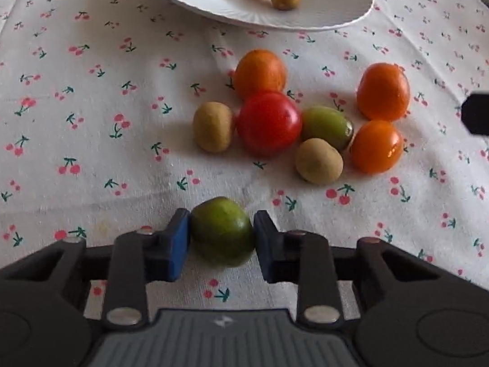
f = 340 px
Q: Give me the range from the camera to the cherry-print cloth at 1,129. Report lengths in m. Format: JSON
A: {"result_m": 0.198}
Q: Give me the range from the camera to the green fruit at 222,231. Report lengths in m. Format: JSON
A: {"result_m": 0.136}
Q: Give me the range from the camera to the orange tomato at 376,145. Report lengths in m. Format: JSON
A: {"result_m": 0.188}
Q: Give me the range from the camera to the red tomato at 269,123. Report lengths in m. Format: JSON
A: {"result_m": 0.187}
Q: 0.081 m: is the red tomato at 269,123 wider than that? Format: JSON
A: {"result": false}
